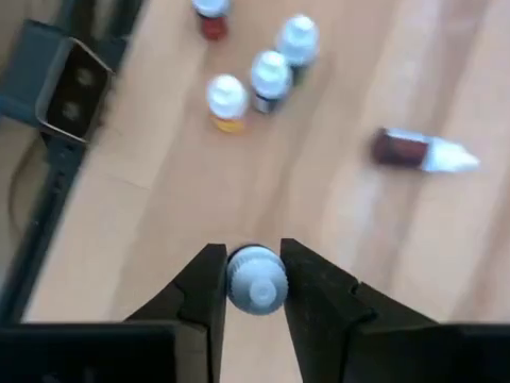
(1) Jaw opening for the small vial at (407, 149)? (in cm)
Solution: Approximately 1.7 cm.
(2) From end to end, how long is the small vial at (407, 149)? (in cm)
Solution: Approximately 5.3 cm.
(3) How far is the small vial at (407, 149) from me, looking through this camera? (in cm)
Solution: Approximately 16.8 cm.
